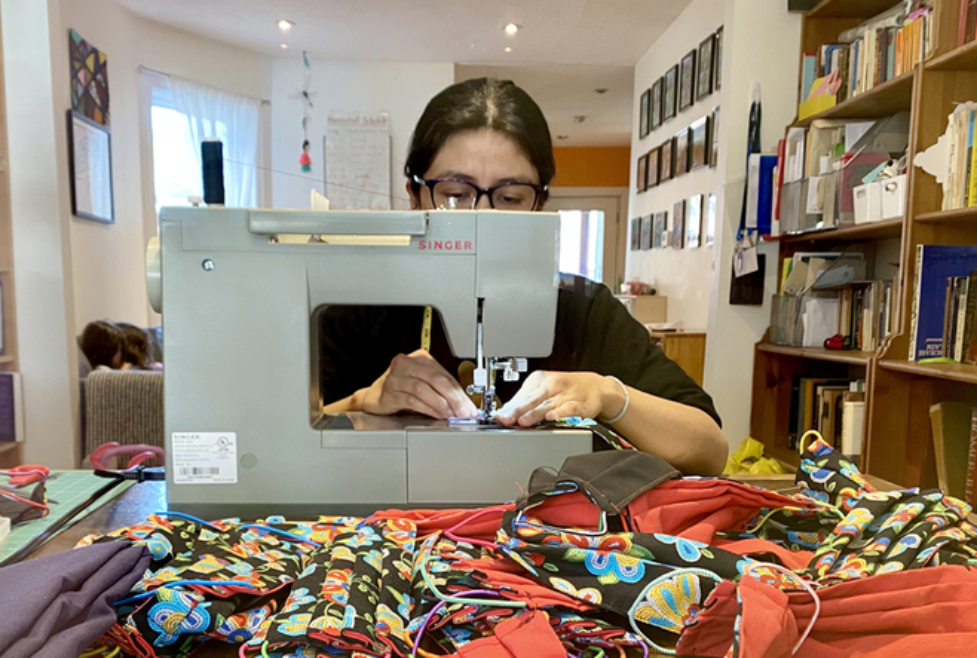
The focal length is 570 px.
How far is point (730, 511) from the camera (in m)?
0.612
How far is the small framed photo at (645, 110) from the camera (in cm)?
450.0
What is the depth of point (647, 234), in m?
4.523
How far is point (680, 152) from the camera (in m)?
3.642
